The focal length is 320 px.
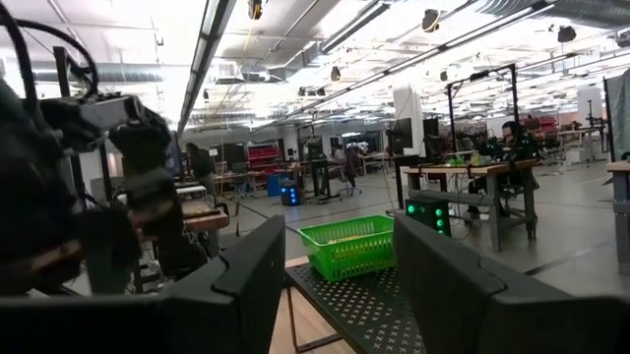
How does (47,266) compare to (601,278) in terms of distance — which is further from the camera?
(601,278)

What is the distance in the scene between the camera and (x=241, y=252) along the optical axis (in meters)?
0.076

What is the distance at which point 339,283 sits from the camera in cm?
42.0

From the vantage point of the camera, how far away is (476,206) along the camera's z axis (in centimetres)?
328.5

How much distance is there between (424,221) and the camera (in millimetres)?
3521

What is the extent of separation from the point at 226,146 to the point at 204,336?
5811 millimetres

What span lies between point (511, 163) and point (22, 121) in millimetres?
3618

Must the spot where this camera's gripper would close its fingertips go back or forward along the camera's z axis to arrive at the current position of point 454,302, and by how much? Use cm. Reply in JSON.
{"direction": "back", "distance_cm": 3.9}

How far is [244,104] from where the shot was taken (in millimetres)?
5685

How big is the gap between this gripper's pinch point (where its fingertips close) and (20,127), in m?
0.229

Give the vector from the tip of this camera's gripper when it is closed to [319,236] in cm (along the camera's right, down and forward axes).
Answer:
(-0.1, 8.6, 44.0)

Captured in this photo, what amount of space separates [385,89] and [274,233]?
5810 mm

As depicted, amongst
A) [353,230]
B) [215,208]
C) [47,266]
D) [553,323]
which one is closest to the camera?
[553,323]

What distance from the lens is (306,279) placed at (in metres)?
0.449

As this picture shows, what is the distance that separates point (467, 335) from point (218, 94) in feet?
19.671

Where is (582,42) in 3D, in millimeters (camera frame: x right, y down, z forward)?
(4049, -1997, 4791)

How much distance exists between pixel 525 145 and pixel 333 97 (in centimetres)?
315.0

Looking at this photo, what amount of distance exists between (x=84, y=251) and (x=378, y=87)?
225.05 inches

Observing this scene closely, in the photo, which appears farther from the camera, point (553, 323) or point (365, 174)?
point (365, 174)

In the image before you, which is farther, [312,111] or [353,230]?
[312,111]

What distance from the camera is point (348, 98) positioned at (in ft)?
18.511

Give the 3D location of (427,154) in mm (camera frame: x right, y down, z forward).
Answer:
(1390, -249, 3896)

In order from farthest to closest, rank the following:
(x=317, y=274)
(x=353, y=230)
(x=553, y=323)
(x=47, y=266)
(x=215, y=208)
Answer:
1. (x=215, y=208)
2. (x=353, y=230)
3. (x=317, y=274)
4. (x=47, y=266)
5. (x=553, y=323)

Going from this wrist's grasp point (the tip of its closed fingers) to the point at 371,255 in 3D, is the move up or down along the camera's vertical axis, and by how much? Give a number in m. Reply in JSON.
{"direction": "down", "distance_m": 0.092}

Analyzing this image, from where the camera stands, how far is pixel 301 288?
427 millimetres

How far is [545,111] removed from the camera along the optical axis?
497.3cm

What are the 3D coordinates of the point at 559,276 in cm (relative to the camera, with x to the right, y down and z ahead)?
(185.6, 76.7, 239.5)
